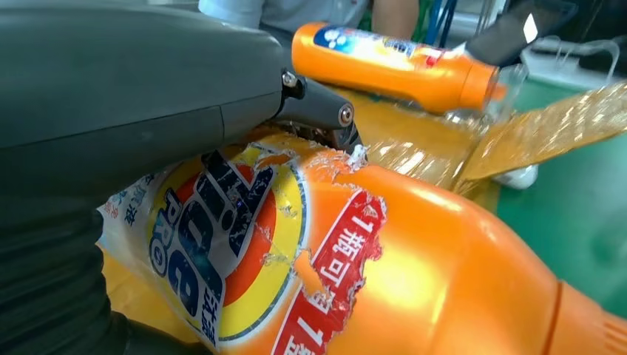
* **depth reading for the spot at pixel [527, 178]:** 27.0cm
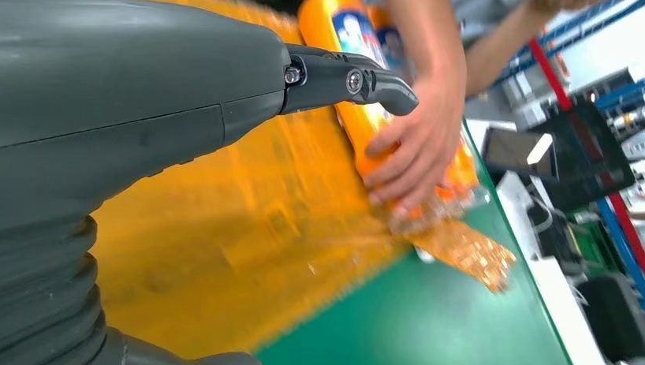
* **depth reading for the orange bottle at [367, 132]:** 36.1cm
